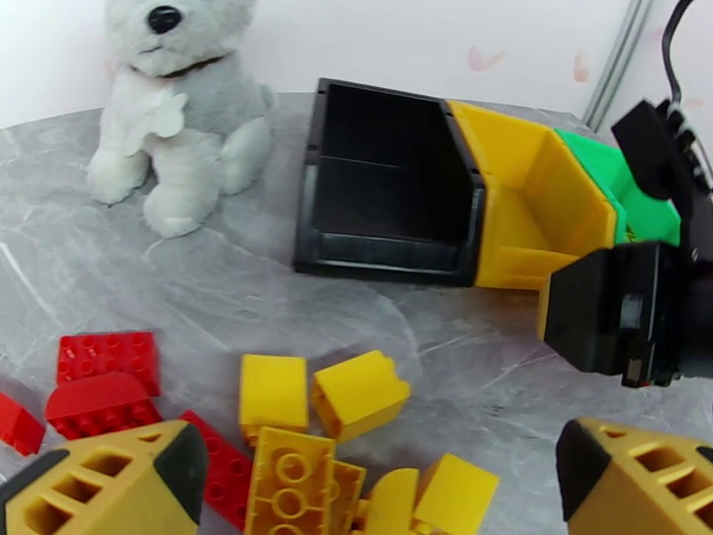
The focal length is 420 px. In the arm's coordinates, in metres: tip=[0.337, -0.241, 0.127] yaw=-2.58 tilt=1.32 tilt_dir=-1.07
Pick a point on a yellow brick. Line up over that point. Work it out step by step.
Yellow brick: pixel (358, 394)
Going straight down, the gripper lands at: (337, 512)
Offset right in the picture ≈ 0.006 m
Offset up in the picture ≈ 0.061 m
Picture right, in the arm's axes = (cos(yaw), sin(yaw)) = (cos(-2.58), sin(-2.58)) = (-0.846, -0.533)
Picture up, in the arm's axes = (-sin(yaw), cos(yaw)) = (0.533, -0.846)
Move = offset right · picture right + offset up · picture up = 0.006 · (-0.846, -0.533) + 0.061 · (0.533, -0.846) = (0.027, -0.055) m
New position = tip + move = (0.337, -0.241) + (0.027, -0.055) = (0.364, -0.296) m
Distance to move = √(0.027² + (-0.055)²) = 0.061 m
Already lined up (within 0.02 m)? 0.061 ≥ 0.02, so no
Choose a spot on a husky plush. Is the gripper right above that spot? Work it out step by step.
Husky plush: pixel (185, 112)
Going straight down, the gripper lands at: (337, 512)
Offset right in the picture ≈ -0.125 m
Offset up in the picture ≈ 0.193 m
Picture right, in the arm's axes = (cos(yaw), sin(yaw)) = (cos(-2.58), sin(-2.58)) = (-0.846, -0.533)
Picture up, in the arm's axes = (-sin(yaw), cos(yaw)) = (0.533, -0.846)
Move = offset right · picture right + offset up · picture up = -0.125 · (-0.846, -0.533) + 0.193 · (0.533, -0.846) = (0.209, -0.097) m
New position = tip + move = (0.337, -0.241) + (0.209, -0.097) = (0.546, -0.338) m
Distance to move = √(0.209² + (-0.097)²) = 0.230 m
Lined up (within 0.02 m)? 0.230 ≥ 0.02, so no
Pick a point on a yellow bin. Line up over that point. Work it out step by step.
Yellow bin: pixel (550, 217)
Going straight down, the gripper lands at: (337, 512)
Offset right in the picture ≈ 0.185 m
Offset up in the picture ≈ 0.260 m
Picture right, in the arm's axes = (cos(yaw), sin(yaw)) = (cos(-2.58), sin(-2.58)) = (-0.846, -0.533)
Picture up, in the arm's axes = (-sin(yaw), cos(yaw)) = (0.533, -0.846)
Move = offset right · picture right + offset up · picture up = 0.185 · (-0.846, -0.533) + 0.260 · (0.533, -0.846) = (-0.018, -0.319) m
New position = tip + move = (0.337, -0.241) + (-0.018, -0.319) = (0.319, -0.560) m
Distance to move = √((-0.018)² + (-0.319)²) = 0.320 m
Already lined up (within 0.02 m)? 0.320 ≥ 0.02, so no
